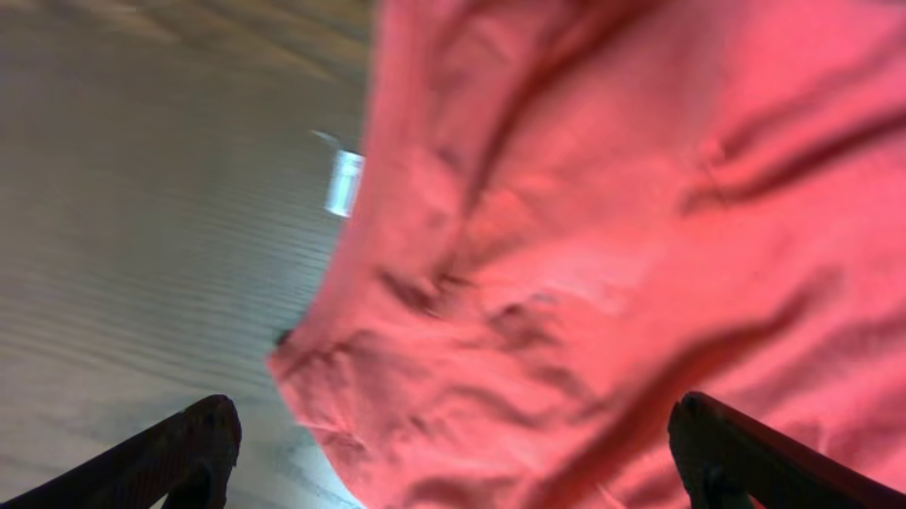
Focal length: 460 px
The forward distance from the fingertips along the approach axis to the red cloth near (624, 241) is 0.155 m.
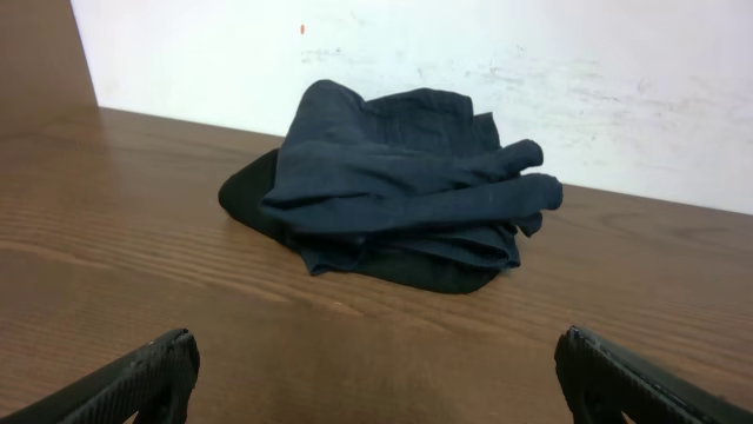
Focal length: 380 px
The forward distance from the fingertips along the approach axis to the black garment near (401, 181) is 0.226 m.
